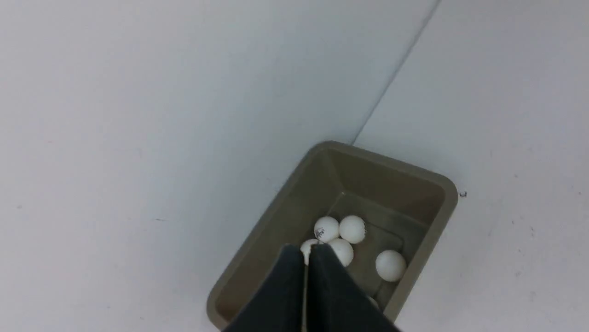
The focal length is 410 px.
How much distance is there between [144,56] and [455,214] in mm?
443

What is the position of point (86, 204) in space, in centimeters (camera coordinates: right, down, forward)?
(-19.1, 3.0, 38.0)

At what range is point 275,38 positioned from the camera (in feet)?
1.60

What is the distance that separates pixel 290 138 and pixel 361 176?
13.0cm

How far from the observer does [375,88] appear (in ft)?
2.20

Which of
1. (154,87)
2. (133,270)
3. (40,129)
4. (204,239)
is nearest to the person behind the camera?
(40,129)

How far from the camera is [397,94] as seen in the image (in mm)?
723

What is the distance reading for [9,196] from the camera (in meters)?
0.33

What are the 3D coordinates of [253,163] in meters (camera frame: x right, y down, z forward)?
(-0.054, -0.010, 0.525)

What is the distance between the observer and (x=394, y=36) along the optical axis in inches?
26.20

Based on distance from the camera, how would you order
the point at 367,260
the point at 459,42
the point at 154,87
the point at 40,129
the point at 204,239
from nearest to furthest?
the point at 40,129 → the point at 154,87 → the point at 204,239 → the point at 367,260 → the point at 459,42

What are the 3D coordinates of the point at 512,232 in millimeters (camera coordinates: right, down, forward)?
(277, 78, 535)

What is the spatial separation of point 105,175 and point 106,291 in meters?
0.13

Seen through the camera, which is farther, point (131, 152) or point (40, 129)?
point (131, 152)

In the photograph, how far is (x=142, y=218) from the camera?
42.9cm

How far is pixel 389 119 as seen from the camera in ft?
2.39

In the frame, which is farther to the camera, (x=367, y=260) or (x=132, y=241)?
(x=367, y=260)

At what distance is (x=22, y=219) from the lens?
346 millimetres

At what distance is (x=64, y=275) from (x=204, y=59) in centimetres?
24.5

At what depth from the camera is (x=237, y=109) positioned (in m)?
0.47

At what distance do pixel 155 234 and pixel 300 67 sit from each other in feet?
0.88

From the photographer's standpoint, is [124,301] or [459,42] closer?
[124,301]

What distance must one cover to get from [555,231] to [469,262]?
0.359ft
